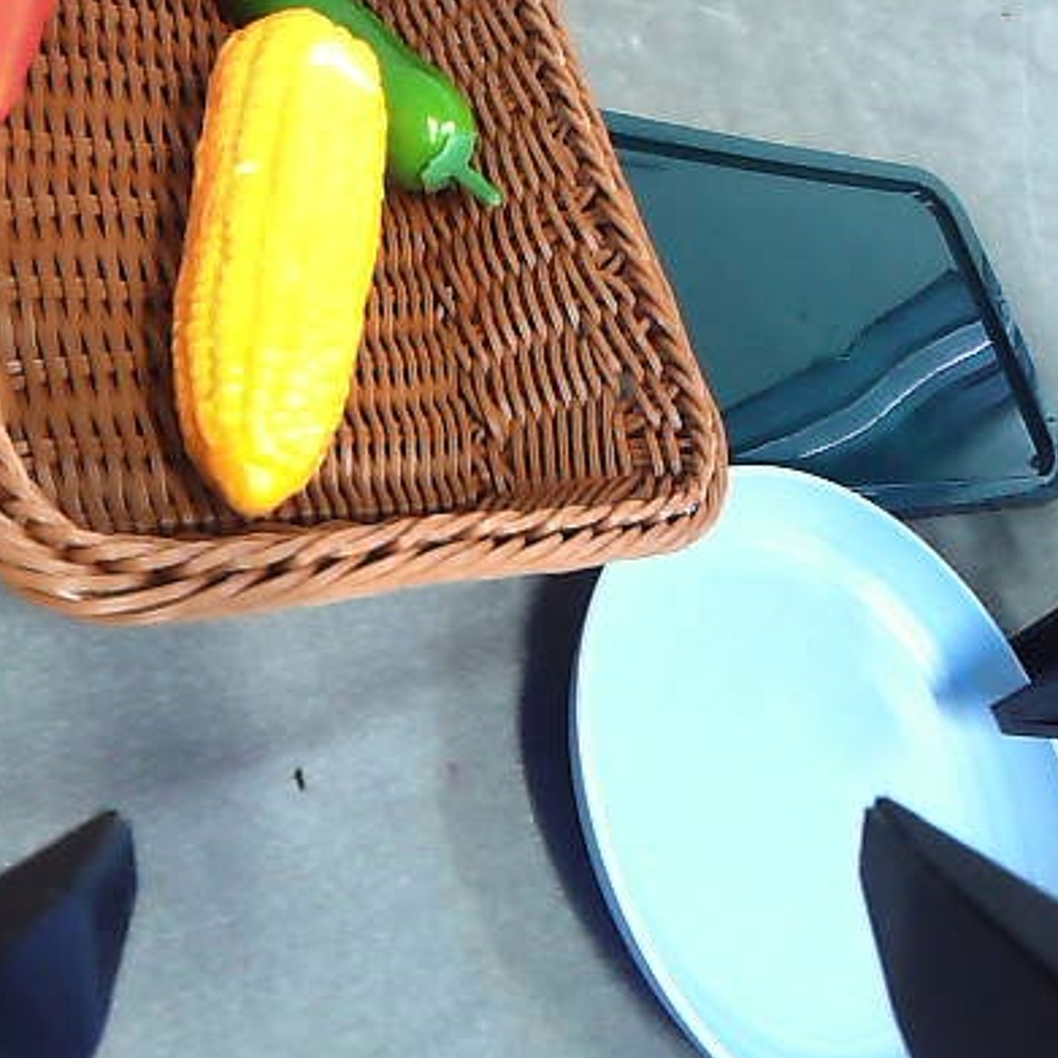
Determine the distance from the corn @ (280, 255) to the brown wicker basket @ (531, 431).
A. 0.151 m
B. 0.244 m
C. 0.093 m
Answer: C. 0.093 m
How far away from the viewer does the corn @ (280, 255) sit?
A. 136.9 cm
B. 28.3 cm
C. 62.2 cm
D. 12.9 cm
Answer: B. 28.3 cm
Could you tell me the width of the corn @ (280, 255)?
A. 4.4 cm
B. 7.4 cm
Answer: A. 4.4 cm
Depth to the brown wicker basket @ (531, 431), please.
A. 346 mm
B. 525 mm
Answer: A. 346 mm
